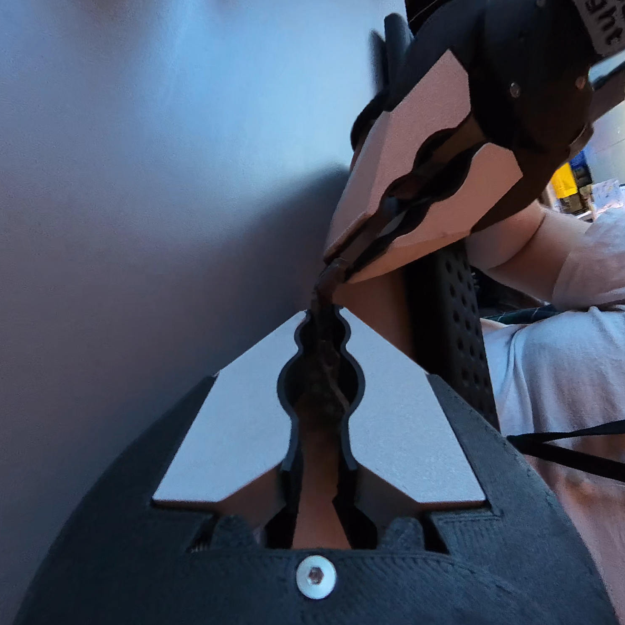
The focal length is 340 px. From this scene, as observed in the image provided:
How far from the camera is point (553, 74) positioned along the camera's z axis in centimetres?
16.4

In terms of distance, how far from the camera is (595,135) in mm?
4487

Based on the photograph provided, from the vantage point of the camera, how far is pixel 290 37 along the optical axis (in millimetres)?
239

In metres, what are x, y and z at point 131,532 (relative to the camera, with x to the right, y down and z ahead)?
(-0.032, 0.039, 0.058)

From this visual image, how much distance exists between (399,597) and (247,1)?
0.920 ft

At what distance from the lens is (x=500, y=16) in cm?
15.4

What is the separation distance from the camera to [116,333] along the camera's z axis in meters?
0.11

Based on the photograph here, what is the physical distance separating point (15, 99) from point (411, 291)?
222mm

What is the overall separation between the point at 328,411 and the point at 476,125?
16.0 cm

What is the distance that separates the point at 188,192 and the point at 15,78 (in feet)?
0.18

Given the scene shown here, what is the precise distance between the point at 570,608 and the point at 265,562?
0.150 ft

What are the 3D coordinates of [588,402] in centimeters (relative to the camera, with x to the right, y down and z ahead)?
(24.9, 8.3, 28.7)

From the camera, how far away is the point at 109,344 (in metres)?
0.10

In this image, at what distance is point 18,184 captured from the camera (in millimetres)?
103

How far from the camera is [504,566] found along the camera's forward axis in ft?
0.16

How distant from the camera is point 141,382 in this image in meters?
0.11

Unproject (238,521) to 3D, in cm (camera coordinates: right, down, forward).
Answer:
(-1.3, 3.8, 5.8)
